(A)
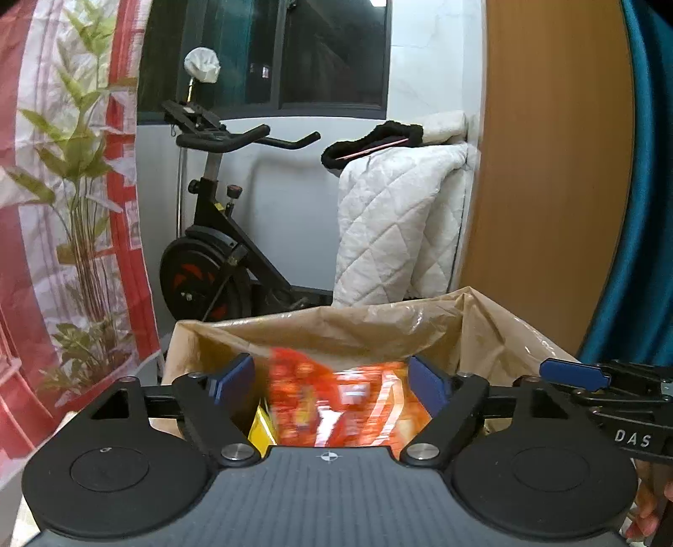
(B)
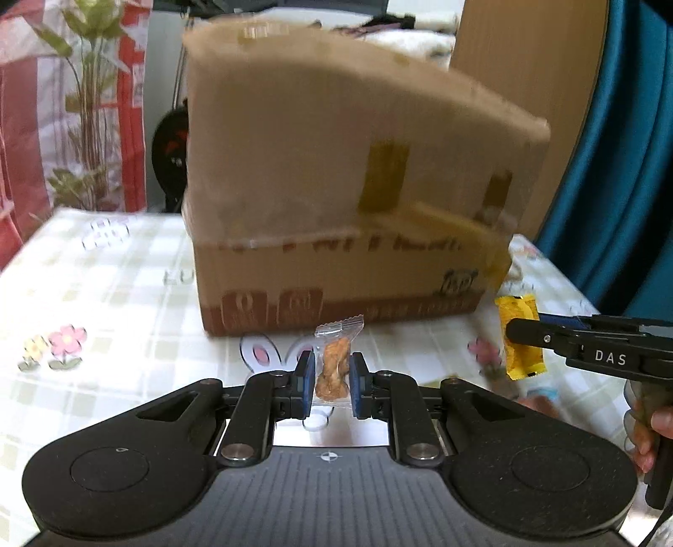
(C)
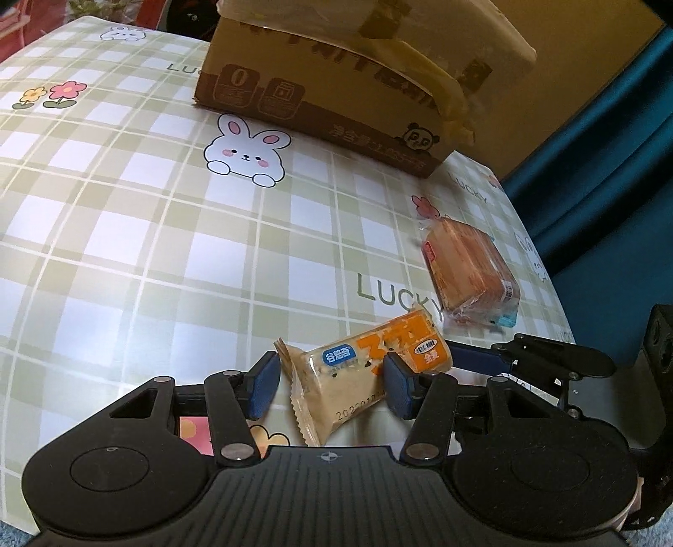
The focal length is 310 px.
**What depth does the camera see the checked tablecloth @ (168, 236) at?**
17.2 centimetres

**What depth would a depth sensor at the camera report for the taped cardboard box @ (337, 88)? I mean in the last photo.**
24.3 centimetres

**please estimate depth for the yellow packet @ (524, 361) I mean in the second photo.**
23.3 centimetres

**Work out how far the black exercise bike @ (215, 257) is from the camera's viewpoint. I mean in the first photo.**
108.5 centimetres

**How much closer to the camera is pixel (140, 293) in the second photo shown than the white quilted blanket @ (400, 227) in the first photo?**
39.8 centimetres

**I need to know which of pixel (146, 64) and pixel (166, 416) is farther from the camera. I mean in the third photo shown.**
Pixel (146, 64)

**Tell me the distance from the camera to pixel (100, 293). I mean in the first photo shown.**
73.3 centimetres

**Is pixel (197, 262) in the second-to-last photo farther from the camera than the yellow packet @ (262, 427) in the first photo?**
No

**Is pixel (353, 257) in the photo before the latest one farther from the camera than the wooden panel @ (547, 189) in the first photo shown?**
No

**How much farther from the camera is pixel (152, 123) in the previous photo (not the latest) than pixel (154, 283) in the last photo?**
104.1 centimetres

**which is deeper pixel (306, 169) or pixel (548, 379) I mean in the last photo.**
Pixel (306, 169)

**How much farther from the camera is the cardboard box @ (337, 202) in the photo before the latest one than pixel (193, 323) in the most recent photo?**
4.7 centimetres

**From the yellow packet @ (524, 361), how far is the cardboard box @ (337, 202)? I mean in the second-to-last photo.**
20.4 centimetres

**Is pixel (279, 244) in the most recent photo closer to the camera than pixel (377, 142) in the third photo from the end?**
Yes

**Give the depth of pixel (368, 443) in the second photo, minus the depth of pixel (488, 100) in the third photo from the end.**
-21.0 centimetres

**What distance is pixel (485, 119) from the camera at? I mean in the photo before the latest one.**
18.8 centimetres

